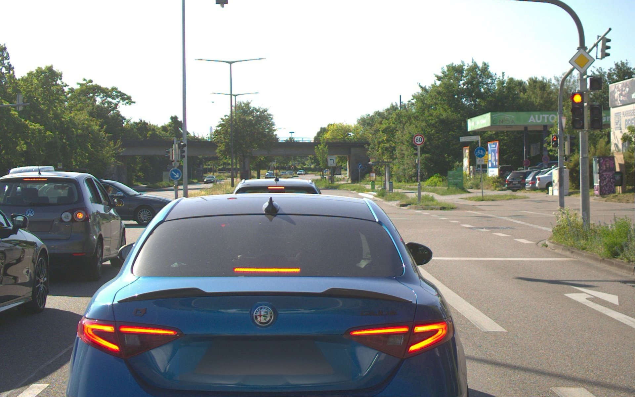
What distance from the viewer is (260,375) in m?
4.60

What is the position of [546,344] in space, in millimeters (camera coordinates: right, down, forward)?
(2132, 1374, 10461)

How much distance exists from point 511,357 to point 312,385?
5383 mm

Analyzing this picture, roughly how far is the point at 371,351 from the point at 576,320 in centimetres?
818

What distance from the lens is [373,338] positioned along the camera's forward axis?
4636 mm

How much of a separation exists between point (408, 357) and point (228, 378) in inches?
29.2

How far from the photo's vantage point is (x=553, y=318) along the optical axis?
41.2 ft

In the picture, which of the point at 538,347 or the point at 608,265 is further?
the point at 608,265

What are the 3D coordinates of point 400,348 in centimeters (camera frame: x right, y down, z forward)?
(35, 62, 462)

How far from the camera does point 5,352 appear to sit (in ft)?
32.6

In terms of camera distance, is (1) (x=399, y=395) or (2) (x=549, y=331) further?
(2) (x=549, y=331)

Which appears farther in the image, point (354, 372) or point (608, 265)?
point (608, 265)

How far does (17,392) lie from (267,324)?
13.2 feet

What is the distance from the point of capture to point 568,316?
12.7m

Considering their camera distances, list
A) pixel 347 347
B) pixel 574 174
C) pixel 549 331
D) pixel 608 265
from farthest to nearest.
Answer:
1. pixel 574 174
2. pixel 608 265
3. pixel 549 331
4. pixel 347 347

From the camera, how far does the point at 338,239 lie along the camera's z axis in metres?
5.33

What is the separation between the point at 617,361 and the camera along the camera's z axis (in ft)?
31.5

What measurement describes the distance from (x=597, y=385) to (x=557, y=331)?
10.1 ft

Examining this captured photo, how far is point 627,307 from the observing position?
13700 millimetres

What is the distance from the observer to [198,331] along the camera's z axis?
457cm

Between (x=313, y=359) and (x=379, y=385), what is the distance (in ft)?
0.96

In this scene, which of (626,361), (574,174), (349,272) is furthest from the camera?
(574,174)

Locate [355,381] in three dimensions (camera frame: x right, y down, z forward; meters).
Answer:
(0.16, 0.75, 4.57)
